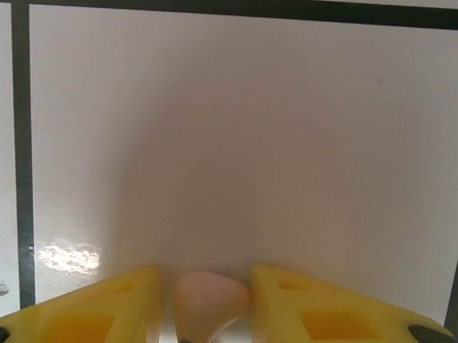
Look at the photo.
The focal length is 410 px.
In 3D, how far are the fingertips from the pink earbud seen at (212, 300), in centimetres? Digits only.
0.4
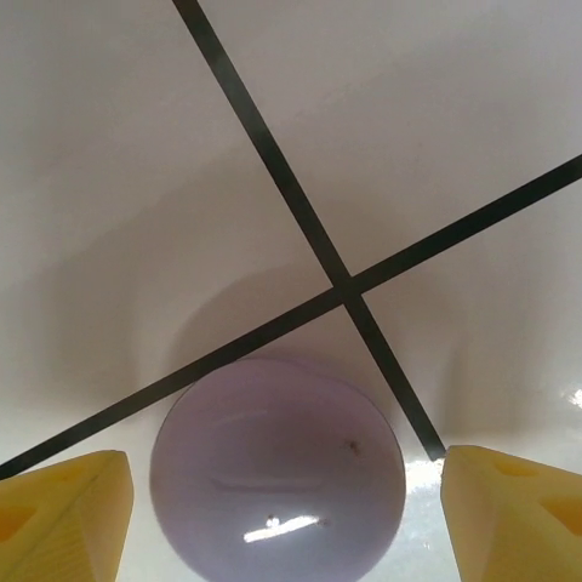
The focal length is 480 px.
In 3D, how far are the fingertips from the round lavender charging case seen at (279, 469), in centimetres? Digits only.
1.2
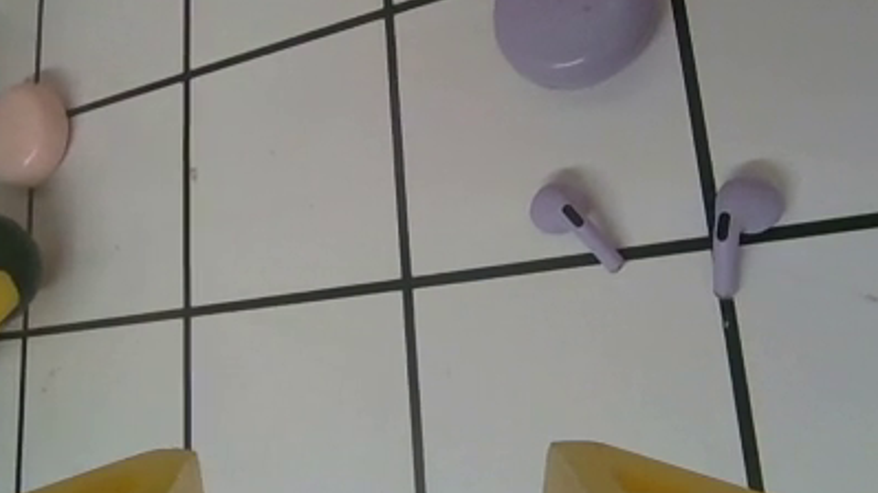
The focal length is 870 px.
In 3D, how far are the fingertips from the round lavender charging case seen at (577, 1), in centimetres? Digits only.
19.5
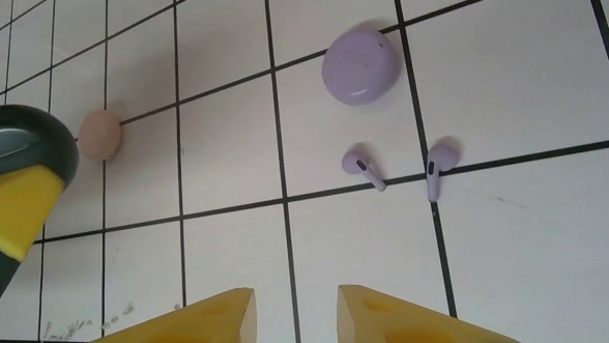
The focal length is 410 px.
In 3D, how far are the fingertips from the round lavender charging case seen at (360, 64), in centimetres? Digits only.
18.9
